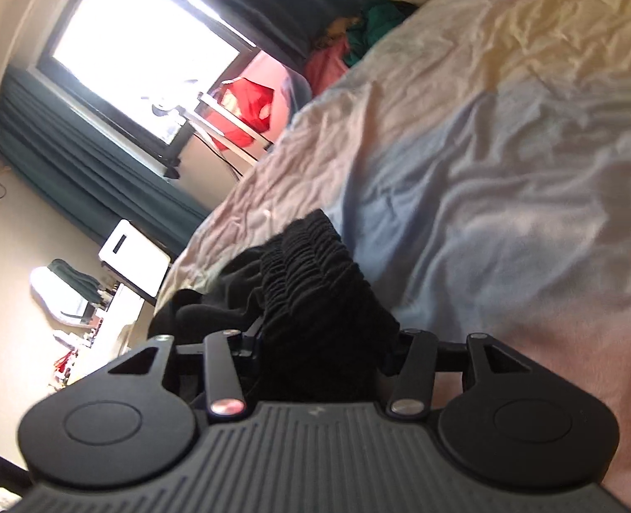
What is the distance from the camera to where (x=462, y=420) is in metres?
0.050

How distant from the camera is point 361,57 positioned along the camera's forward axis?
3.318 feet

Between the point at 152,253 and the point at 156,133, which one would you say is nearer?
the point at 152,253

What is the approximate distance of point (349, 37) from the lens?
1017 millimetres

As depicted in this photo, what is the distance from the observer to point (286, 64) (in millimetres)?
1176

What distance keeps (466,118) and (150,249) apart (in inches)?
61.92

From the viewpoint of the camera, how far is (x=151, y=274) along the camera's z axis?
54.48 inches

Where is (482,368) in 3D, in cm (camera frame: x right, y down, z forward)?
(4.4, 3.0, 7.0)

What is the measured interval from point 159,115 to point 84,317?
1294mm

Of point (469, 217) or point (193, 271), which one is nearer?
point (469, 217)

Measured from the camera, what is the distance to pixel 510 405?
0.167 ft

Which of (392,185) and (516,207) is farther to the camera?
(392,185)

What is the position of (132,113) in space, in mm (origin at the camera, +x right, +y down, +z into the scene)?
(-1175, -903, 1570)

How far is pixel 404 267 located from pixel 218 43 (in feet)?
6.028

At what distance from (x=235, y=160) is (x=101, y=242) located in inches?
52.70

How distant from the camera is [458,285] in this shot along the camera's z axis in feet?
0.583

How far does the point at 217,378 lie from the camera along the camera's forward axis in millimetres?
70

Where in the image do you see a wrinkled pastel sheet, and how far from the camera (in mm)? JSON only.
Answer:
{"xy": [479, 175], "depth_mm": 204}
